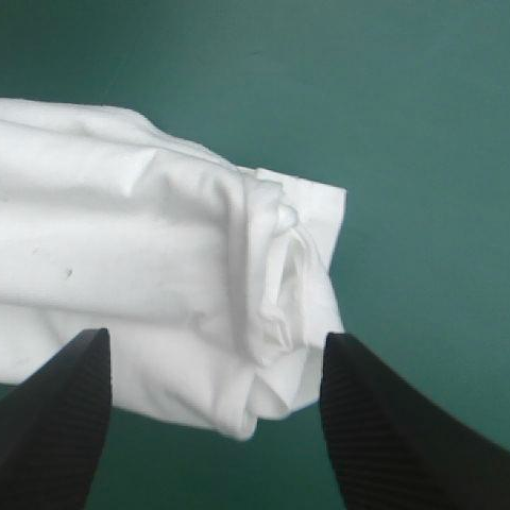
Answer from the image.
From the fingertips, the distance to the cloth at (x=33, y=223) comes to 0.110 m.
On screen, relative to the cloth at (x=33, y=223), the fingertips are lower.
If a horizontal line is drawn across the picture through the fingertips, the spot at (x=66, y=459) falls below it.
